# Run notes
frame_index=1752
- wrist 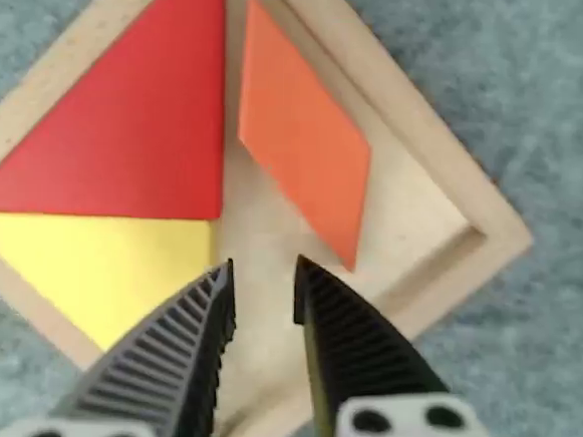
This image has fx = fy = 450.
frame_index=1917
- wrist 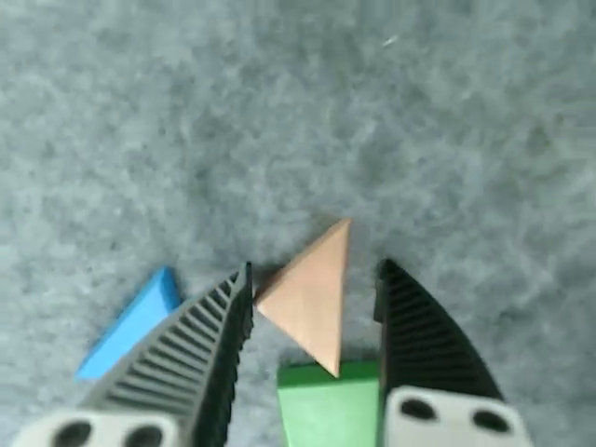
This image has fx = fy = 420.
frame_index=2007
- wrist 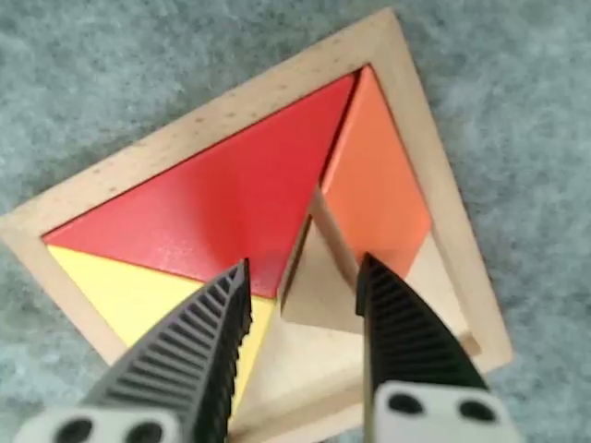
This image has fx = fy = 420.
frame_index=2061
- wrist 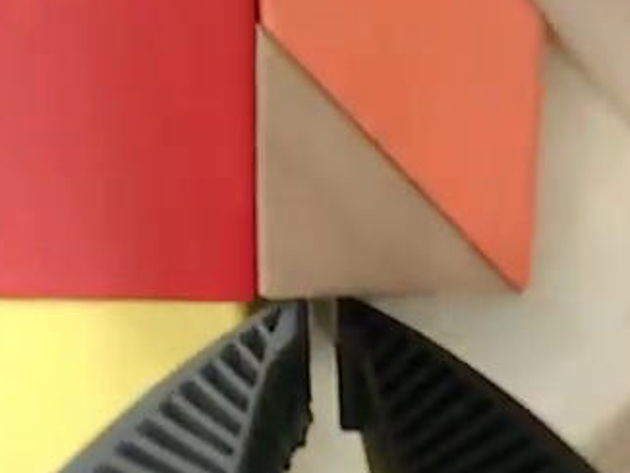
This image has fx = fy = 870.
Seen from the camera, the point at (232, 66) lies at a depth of 11.2 centimeters.
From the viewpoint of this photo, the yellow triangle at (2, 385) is 12.6 centimeters away.
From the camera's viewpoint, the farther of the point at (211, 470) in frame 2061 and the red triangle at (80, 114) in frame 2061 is the red triangle at (80, 114) in frame 2061.
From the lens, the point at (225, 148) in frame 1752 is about 12.9 centimeters away.
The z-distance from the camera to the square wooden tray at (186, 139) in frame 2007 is 11.2 centimeters.
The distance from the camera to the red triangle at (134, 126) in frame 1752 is 12.2 centimeters.
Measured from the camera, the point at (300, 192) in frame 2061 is 11.5 centimeters away.
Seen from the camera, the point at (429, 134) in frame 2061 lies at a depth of 11.3 centimeters.
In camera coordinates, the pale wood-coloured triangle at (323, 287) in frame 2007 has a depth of 13.0 centimeters.
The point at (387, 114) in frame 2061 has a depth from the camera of 11.2 centimeters.
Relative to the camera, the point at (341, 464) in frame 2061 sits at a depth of 13.1 centimeters.
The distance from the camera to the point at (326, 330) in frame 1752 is 9.9 centimeters.
